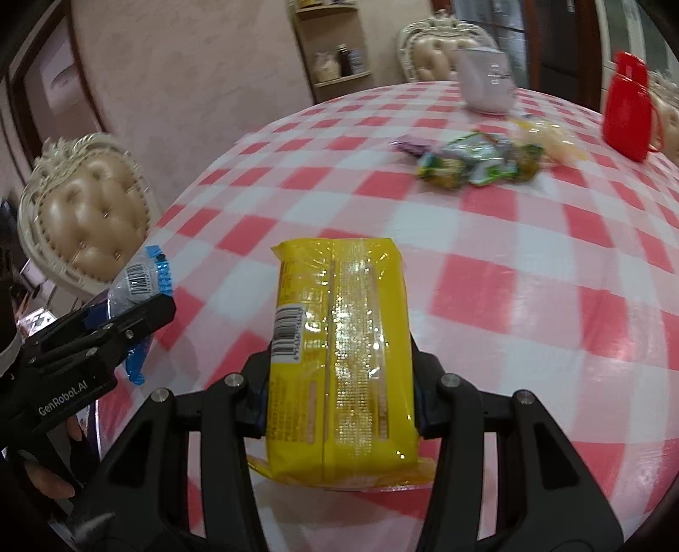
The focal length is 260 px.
which one closer to camera, the spot at [288, 77] or the spot at [395, 88]? the spot at [395, 88]
which one closer to camera, the spot at [555, 306] or the spot at [311, 268]? the spot at [311, 268]
which one closer to camera, the spot at [287, 65] or the spot at [489, 373]? the spot at [489, 373]
What is the true 3D distance from the spot at [489, 373] to the spot at [287, 65]? 109.1 centimeters
Along the viewing direction, how far away is the spot at [160, 345]? 17.8 centimeters
